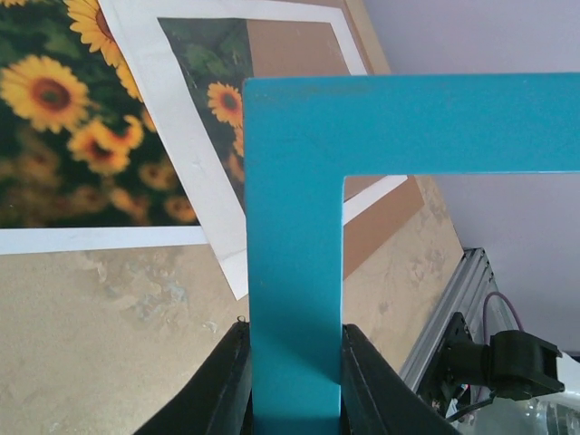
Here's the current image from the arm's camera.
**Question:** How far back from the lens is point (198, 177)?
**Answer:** It's about 0.335 m away.

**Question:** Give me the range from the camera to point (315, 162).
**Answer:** 0.073 m, roughly.

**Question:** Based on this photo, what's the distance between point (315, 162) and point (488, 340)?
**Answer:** Estimated: 0.819 m.

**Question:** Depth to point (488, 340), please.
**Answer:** It's roughly 0.732 m from the lens.

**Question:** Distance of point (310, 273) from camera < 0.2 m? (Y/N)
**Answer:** Y

